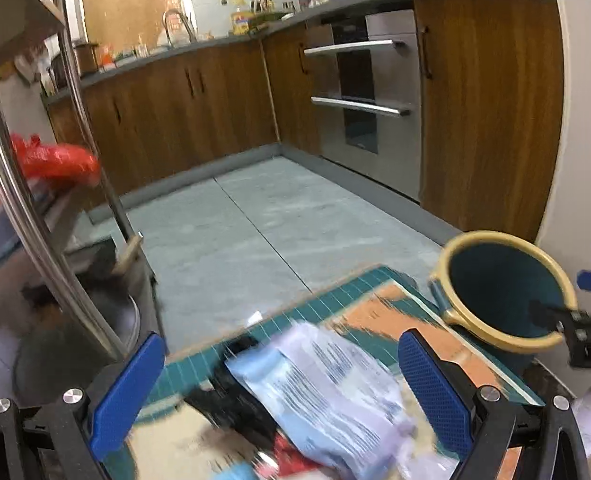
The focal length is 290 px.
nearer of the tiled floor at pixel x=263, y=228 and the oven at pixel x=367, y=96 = oven
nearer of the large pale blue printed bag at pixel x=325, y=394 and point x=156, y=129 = large pale blue printed bag at pixel x=325, y=394
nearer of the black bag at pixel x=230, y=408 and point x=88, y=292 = black bag at pixel x=230, y=408
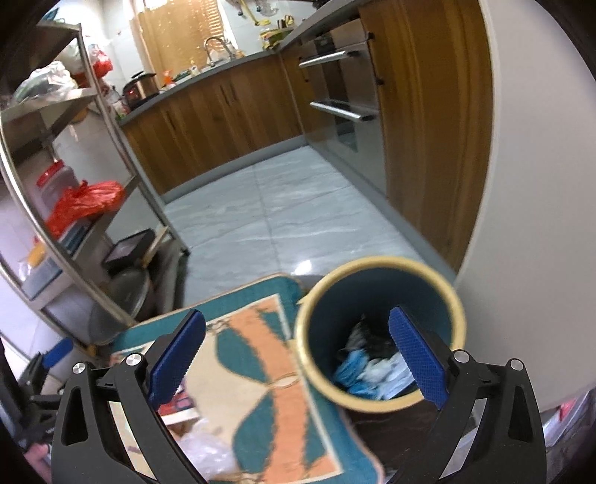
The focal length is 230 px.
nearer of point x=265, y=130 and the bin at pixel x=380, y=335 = bin at pixel x=380, y=335
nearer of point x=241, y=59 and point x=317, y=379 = point x=317, y=379
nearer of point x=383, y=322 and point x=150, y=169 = point x=383, y=322
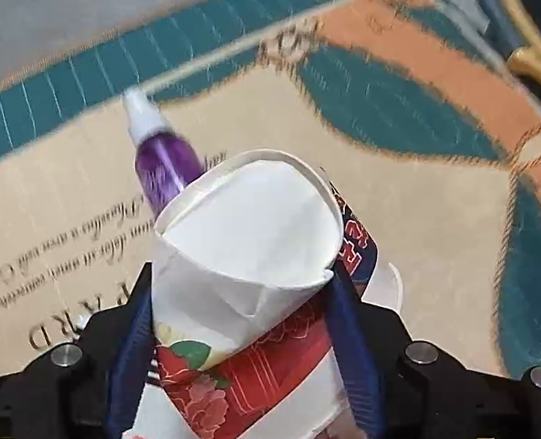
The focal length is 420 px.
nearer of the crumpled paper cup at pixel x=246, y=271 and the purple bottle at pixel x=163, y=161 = crumpled paper cup
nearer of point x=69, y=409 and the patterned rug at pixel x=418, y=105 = point x=69, y=409
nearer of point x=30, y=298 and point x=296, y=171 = point x=296, y=171
